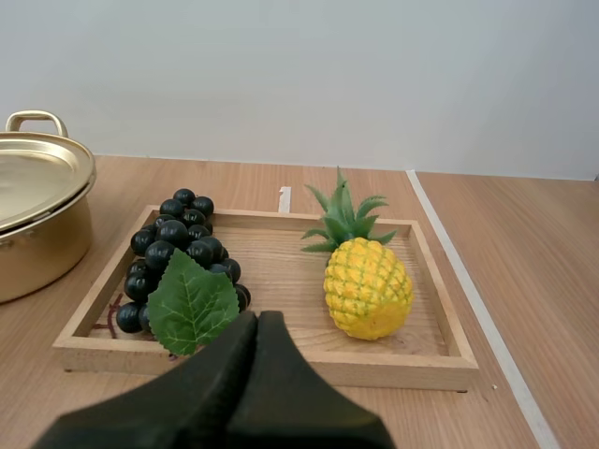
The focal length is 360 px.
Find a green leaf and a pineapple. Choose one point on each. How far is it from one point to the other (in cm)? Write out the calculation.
Green leaf: at (192, 303), depth ~ 21.8 cm
Pineapple: at (367, 282), depth ~ 22.2 cm
Offset across the image ~ 10.7 cm
Depth offset = 22.2 - 21.8 = 0.4 cm
Straight-line distance = sqrt(offset across the image**2 + depth offset**2) = sqrt(10.7**2 + 0.4**2) = 10.7 cm
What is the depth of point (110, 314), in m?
0.258
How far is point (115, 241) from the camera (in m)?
0.338
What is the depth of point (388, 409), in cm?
22.3
